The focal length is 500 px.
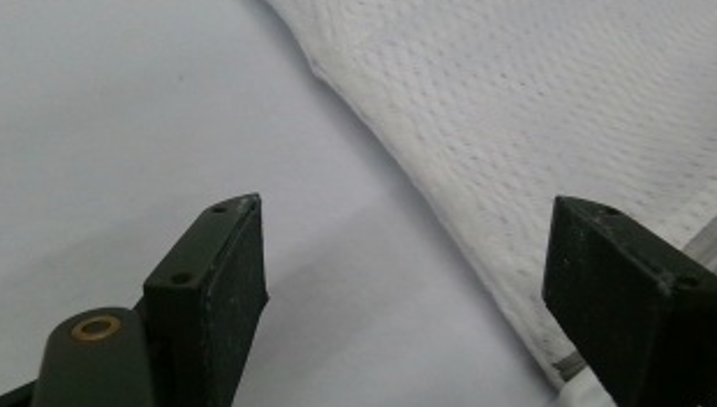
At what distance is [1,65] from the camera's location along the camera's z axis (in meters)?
0.151

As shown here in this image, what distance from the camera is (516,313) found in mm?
145

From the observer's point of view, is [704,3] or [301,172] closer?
[301,172]

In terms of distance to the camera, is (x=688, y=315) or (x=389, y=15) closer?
(x=688, y=315)

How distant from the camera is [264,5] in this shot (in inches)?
7.04

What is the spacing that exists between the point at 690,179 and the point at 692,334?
0.136 m

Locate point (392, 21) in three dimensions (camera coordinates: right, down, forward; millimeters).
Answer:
(12, -66, 186)

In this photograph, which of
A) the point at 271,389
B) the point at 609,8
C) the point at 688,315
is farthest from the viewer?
the point at 609,8

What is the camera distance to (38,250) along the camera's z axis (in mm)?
129

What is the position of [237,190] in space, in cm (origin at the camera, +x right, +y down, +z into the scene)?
(-3.5, -0.4, 14.6)

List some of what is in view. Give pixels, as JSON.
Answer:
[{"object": "mesh bag", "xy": [607, 86]}]

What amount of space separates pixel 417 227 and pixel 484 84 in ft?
0.212

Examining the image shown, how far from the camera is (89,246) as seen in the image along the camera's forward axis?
0.431 ft

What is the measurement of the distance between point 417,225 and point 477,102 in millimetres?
55

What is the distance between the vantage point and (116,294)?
12.7cm

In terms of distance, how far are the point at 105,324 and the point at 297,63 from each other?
0.120m

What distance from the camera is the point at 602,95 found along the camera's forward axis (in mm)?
192

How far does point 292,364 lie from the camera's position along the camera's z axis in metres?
0.127
